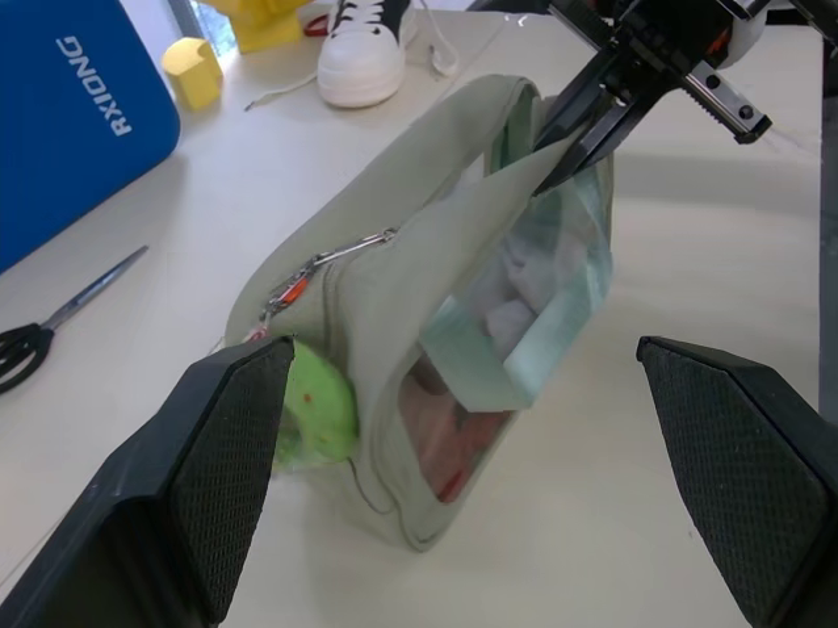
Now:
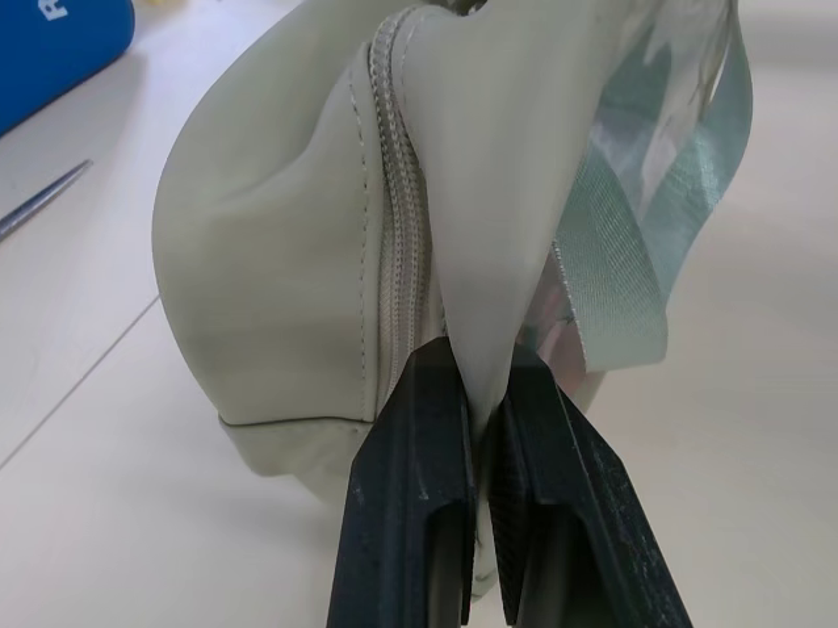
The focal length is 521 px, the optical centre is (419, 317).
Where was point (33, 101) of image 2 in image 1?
[98, 196]
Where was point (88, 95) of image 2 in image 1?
[141, 190]
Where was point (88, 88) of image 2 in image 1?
[141, 184]
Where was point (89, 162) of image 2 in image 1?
[146, 247]
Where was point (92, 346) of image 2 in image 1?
[156, 397]
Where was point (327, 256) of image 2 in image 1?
[351, 357]
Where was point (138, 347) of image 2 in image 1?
hidden
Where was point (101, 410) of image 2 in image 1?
hidden
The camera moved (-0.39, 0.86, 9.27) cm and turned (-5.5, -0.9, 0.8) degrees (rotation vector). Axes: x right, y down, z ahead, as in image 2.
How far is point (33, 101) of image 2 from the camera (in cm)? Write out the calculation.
In image 1: (98, 196)
Lens distortion: small
With the camera's turn undone = (98, 196) rotated by (5.5, 0.9, -0.8) degrees = (99, 148)
Parallax in x = 99 - 33 = 66 px
Pixels from centre = 99 - 419 = -320 px
Depth = (focal length · move right - pixels from centre · move ahead) / parallax = (521 · (-0.39) - (-320) · 9.27) / 66 = (-203.19 - (-2966.4)) / 66 = 2763.21 / 66 = 41.9 cm
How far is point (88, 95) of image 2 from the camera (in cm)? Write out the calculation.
In image 1: (141, 190)
Lens distortion: small
With the camera's turn undone = (141, 190) rotated by (5.5, 0.9, -0.8) degrees = (142, 141)
Parallax in x = 142 - 88 = 54 px
Pixels from centre = 142 - 419 = -277 px
Depth = (focal length · move right - pixels from centre · move ahead) / parallax = (521 · (-0.39) - (-277) · 9.27) / 54 = (-203.19 - (-2567.79)) / 54 = 2364.6 / 54 = 43.8 cm
